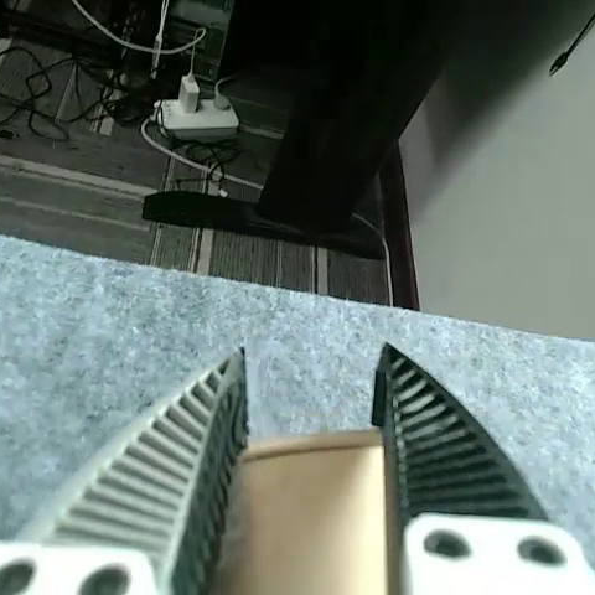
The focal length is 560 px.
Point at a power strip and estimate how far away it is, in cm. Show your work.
Position in the image: (208, 123)
Edges: (155, 119), (238, 119)
Span in pixels = 238 - 155 = 83 px
True span: about 16.8 cm
Depth = focal length * true span / span in pixels = 560 * 16.8 / 83 = 113.3 cm
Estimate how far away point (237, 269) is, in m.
1.04
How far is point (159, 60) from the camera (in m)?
1.17
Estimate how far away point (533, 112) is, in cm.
84.6
